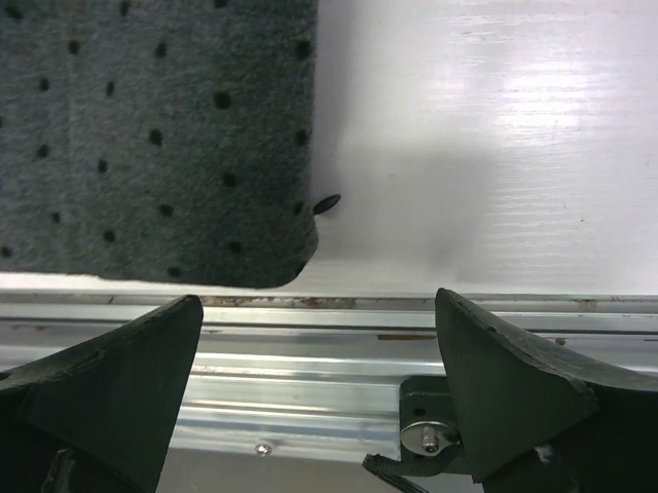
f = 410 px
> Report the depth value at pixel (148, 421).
That's 106mm.
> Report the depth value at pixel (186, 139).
That's 108mm.
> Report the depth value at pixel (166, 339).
That's 117mm.
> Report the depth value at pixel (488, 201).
That's 141mm.
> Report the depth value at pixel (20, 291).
That's 212mm.
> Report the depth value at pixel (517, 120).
That's 125mm.
